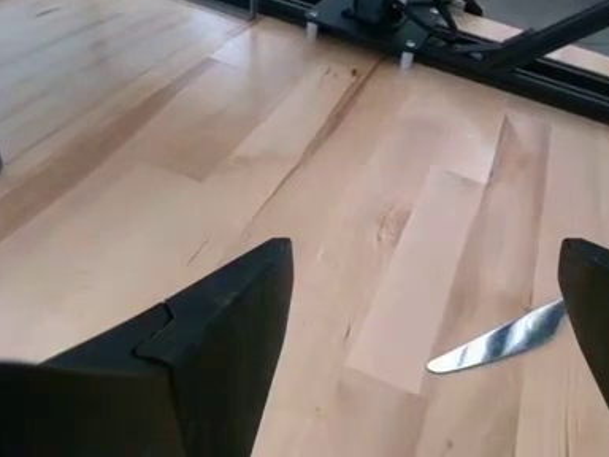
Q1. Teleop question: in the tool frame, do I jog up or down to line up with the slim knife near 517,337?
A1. down

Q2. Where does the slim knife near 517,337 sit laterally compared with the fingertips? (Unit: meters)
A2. right: 0.068m

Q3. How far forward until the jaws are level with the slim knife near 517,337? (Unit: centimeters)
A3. 15.3cm

